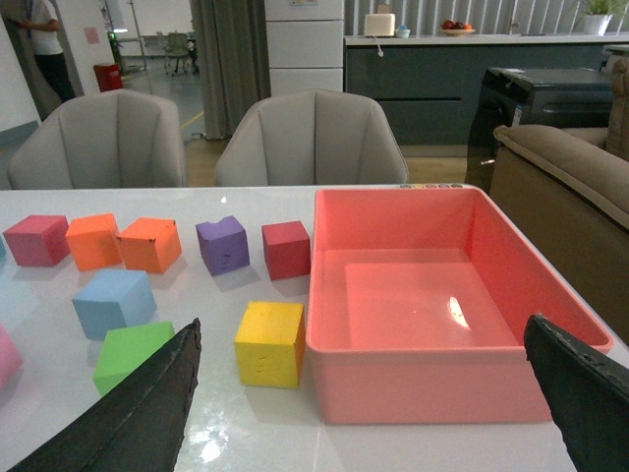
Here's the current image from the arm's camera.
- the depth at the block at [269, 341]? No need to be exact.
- 376 millimetres
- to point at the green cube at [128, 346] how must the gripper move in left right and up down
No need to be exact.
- Left: 184 millimetres, down: 200 millimetres
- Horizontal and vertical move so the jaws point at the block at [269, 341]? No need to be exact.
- Left: 52 millimetres, down: 202 millimetres
